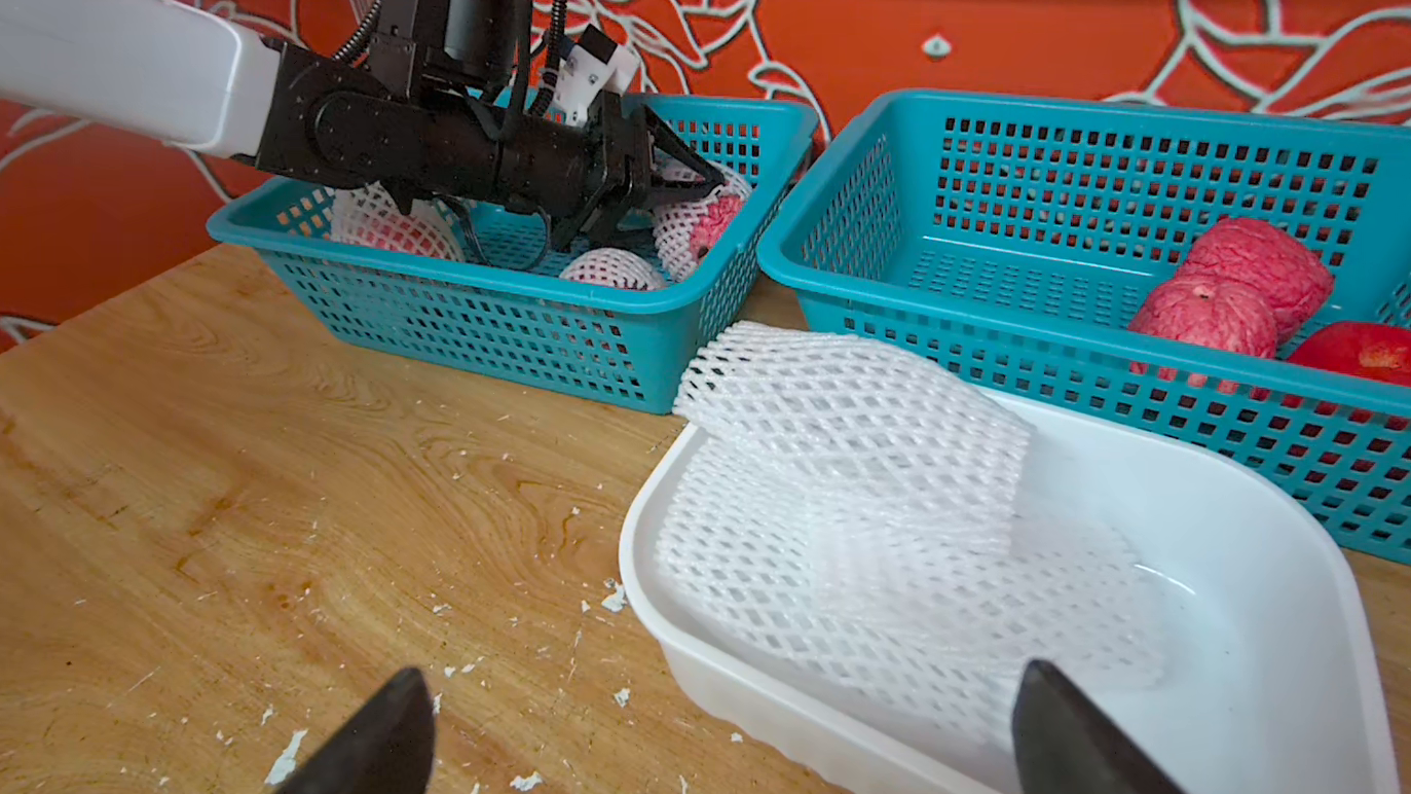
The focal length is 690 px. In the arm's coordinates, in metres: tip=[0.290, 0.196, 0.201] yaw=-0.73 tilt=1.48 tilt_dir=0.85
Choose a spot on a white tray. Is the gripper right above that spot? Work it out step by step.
White tray: pixel (1258, 719)
Going straight down, the gripper lands: below the picture
Gap right in the picture ≈ 0.181 m
Gap up in the picture ≈ 0.087 m
Picture right, in the arm's axes = (cos(yaw), sin(yaw)) = (cos(-0.73), sin(-0.73)) = (0.745, -0.667)
Picture up, in the arm's axes = (-sin(yaw), cos(yaw)) = (0.667, 0.745)
Move = gap right * picture right + gap up * picture up = 0.181 * (0.745, -0.667) + 0.087 * (0.667, 0.745) = (0.193, -0.056) m
Goal = tip + move = (0.290, 0.196) + (0.193, -0.056) = (0.483, 0.140) m
Distance to move = sqrt(0.193^2 + (-0.056)^2) = 0.201 m
Lined up (within 0.02 m)? 0.201 >= 0.02, so no
